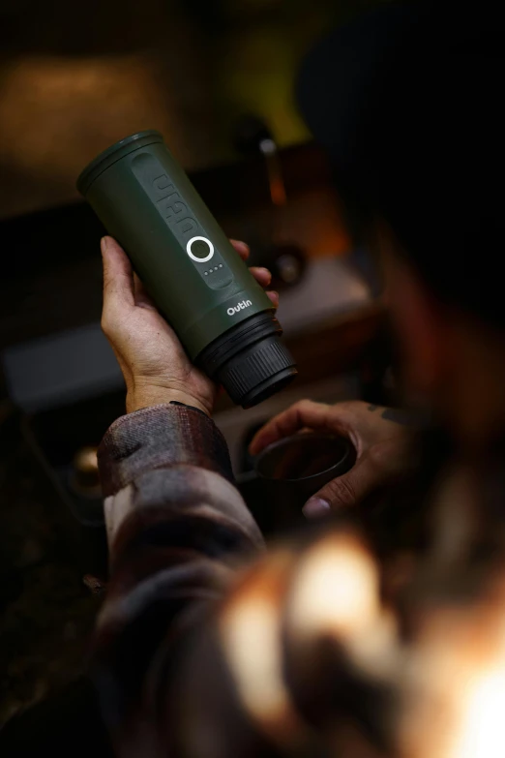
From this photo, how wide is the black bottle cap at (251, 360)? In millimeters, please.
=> ~59 mm
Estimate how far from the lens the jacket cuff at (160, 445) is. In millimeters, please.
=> ~733 mm
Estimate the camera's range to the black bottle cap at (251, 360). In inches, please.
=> ~31.3 in
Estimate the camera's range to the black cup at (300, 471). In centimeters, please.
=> ~83.4 cm
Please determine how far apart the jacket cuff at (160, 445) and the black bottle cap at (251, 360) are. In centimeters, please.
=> ~10.6 cm
